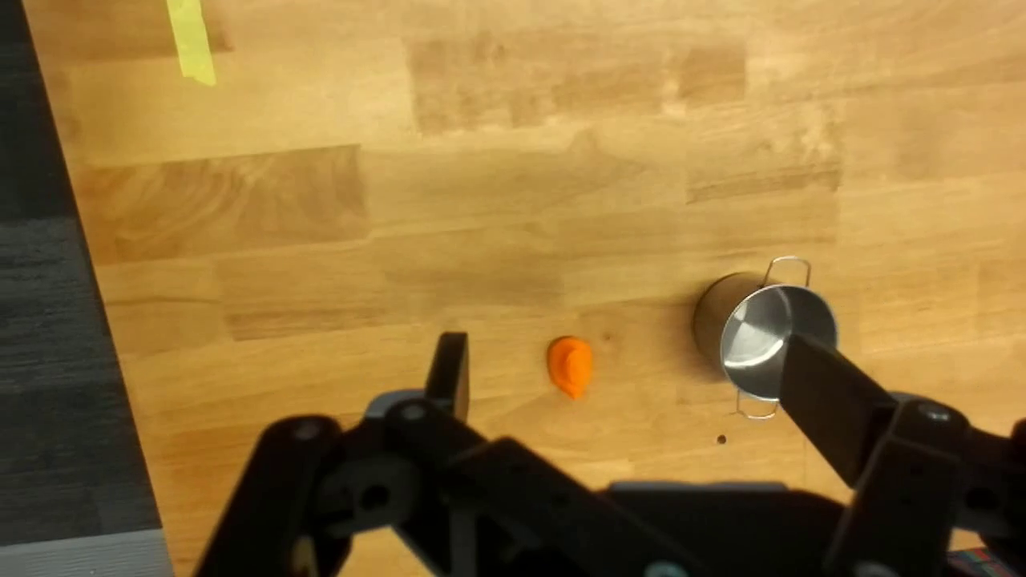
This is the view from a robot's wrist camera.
Prompt: How wide does the hand have to open to take the duck?
Response: 1.5 in

Prompt: I need the actual distance from the pot at (761, 336) to the duck at (571, 365), not the on-screen one.
Response: 6.8 in

